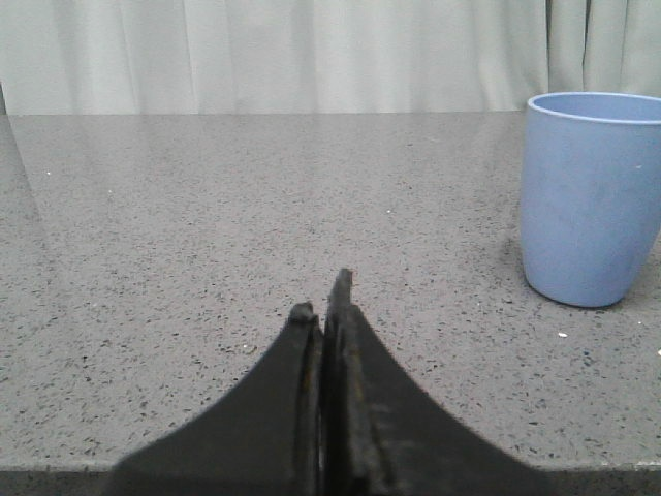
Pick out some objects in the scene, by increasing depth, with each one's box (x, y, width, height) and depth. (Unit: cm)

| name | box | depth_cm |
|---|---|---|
| blue cup | [521, 92, 140, 215] | 25.0 |
| white curtain | [0, 0, 661, 114] | 73.8 |

